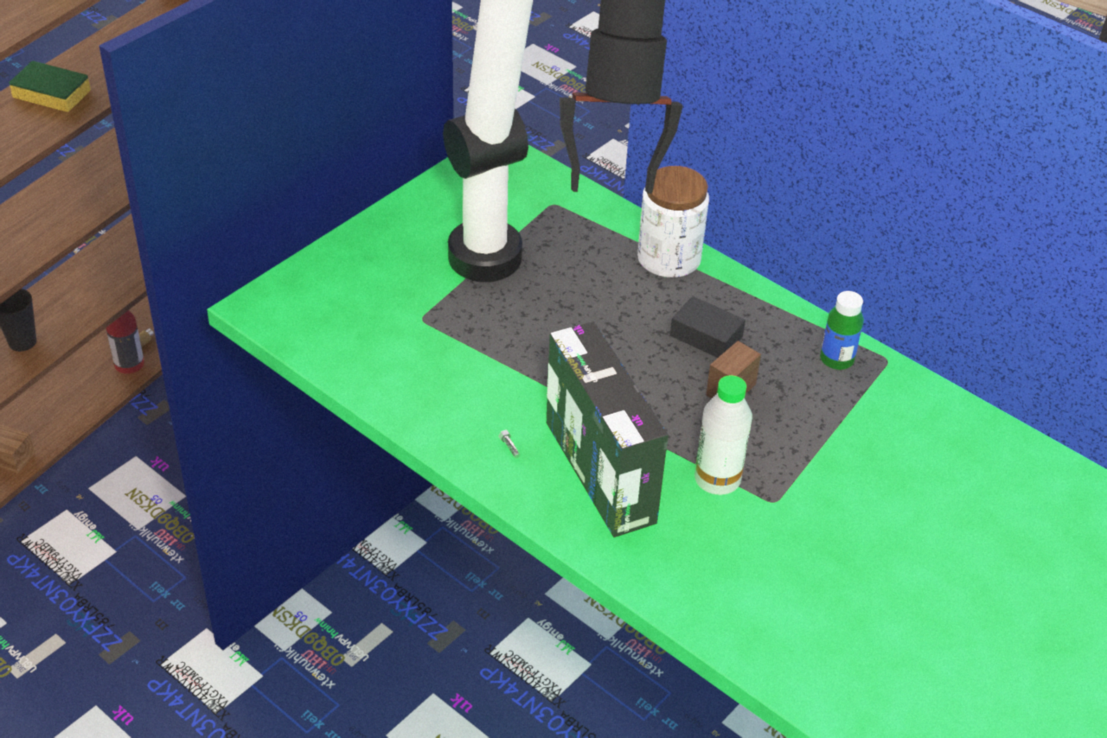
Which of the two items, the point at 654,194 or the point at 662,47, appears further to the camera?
the point at 654,194

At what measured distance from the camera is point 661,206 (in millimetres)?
2005

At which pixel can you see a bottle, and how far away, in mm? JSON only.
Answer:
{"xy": [724, 438], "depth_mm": 1754}

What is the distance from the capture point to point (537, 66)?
3.846m

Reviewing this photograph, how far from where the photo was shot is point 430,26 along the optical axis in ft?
7.323

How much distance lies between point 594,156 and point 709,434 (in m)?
1.921

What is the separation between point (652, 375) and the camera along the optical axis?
1953mm

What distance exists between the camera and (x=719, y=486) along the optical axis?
5.936 ft

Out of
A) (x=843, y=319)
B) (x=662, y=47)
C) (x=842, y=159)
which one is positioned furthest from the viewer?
(x=842, y=159)

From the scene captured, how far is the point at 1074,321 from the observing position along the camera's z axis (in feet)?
7.273

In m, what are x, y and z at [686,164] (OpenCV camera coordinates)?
(0.214, -0.329, 2.578)

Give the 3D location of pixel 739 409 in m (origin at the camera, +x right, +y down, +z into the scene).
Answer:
(0.203, 0.044, 1.741)

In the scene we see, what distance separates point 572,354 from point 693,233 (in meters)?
0.348

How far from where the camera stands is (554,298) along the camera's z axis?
2046 mm

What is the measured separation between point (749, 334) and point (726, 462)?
0.277 meters

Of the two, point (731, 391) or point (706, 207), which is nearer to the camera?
point (731, 391)

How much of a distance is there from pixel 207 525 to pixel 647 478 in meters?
0.939

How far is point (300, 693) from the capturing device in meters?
2.567
